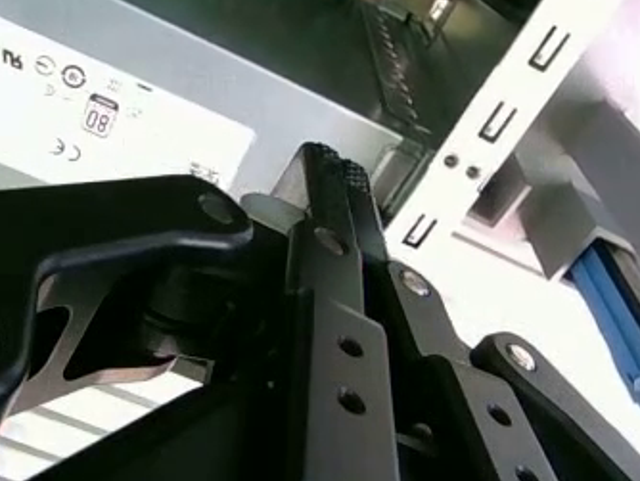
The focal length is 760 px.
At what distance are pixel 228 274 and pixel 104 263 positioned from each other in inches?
0.86

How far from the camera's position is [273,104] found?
21.1 cm

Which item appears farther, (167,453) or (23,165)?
(23,165)

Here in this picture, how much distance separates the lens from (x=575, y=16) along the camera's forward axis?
0.185 m

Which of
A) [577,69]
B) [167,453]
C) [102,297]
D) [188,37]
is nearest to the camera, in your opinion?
[167,453]

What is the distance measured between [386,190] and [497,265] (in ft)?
0.742

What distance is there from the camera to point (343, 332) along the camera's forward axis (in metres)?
0.096

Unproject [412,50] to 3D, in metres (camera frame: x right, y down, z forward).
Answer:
(0.036, -0.075, 0.302)

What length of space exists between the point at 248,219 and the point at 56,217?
31mm

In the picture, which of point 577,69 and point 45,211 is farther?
point 577,69

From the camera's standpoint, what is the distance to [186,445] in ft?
0.255

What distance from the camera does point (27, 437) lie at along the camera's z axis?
0.489 m

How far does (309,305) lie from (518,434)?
0.030 metres

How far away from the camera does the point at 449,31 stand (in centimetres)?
28.7

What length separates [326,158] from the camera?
0.521 feet

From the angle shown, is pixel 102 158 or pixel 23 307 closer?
pixel 23 307

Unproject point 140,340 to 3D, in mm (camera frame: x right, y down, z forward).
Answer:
(-26, 14, 107)

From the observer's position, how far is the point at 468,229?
1.377 feet

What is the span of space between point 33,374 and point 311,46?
17.7 centimetres

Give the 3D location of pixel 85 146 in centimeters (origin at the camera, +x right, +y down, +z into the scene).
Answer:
(-6.8, -2.7, 21.6)

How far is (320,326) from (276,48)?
148 millimetres

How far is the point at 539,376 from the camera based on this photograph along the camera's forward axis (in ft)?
0.380

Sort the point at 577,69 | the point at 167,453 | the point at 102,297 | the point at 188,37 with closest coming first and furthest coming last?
the point at 167,453 < the point at 102,297 < the point at 188,37 < the point at 577,69
